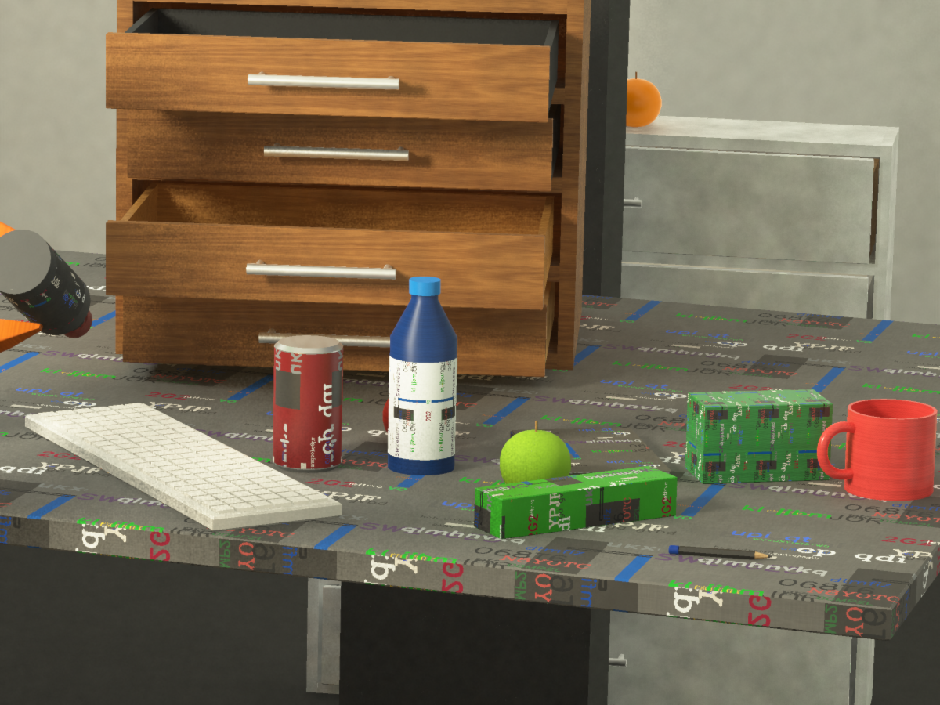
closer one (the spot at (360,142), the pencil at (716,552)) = pencil at (716,552)
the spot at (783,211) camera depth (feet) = 17.3
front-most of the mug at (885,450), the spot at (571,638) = mug at (885,450)
